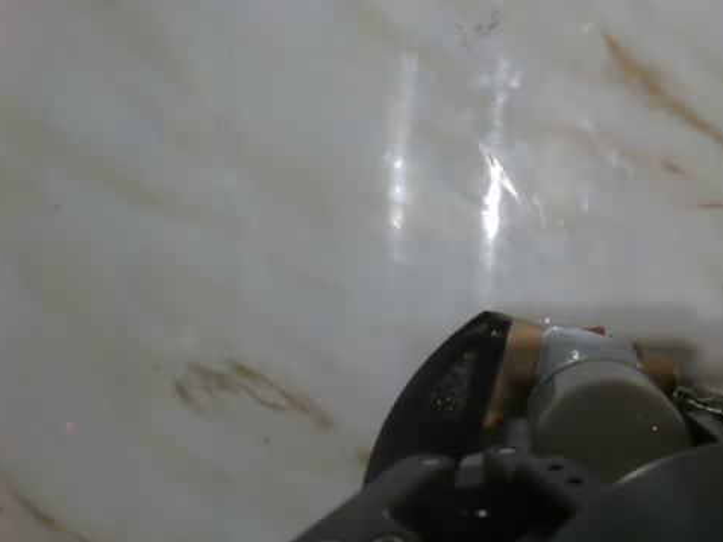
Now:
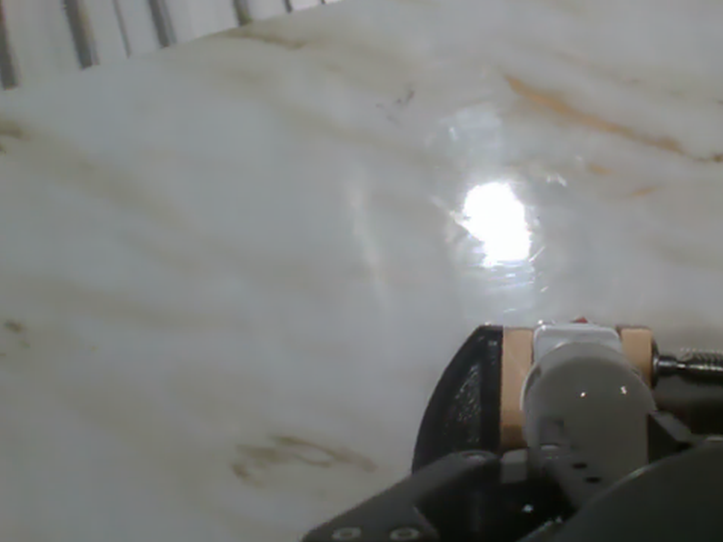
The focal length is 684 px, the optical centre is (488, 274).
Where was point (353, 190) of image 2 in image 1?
[396, 111]
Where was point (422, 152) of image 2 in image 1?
[484, 91]
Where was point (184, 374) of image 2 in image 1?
[145, 264]
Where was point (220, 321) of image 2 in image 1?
[203, 216]
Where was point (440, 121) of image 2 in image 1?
[514, 63]
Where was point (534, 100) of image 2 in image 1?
[625, 71]
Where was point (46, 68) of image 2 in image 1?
out of view
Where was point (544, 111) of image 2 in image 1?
[634, 86]
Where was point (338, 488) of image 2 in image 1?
[287, 438]
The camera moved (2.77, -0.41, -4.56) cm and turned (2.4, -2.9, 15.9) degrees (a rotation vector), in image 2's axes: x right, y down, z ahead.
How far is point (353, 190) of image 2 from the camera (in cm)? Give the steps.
Same point in image 1: (396, 111)
Lens distortion: small
With the camera's turn undone = (396, 111) rotated by (-2.4, 2.9, -15.9) degrees = (395, 168)
Parallax in x = 395 - 353 = 42 px
Pixels from centre = 395 - 488 = -93 px
Depth = (focal length × move right - pixels from centre × move ahead) / parallax = (684 × 2.77 - (-93) × (-4.56)) / 42 = (1894.68 - 424.08) / 42 = 1470.6 / 42 = 35.0 cm
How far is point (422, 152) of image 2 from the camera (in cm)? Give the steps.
Same point in image 1: (484, 91)
Lens distortion: small
With the camera's turn undone = (484, 91) rotated by (-2.4, 2.9, -15.9) degrees = (473, 124)
Parallax in x = 473 - 422 = 51 px
Pixels from centre = 473 - 488 = -15 px
Depth = (focal length × move right - pixels from centre × move ahead) / parallax = (684 × 2.77 - (-15) × (-4.56)) / 51 = (1894.68 - 68.4) / 51 = 1826.28 / 51 = 35.8 cm
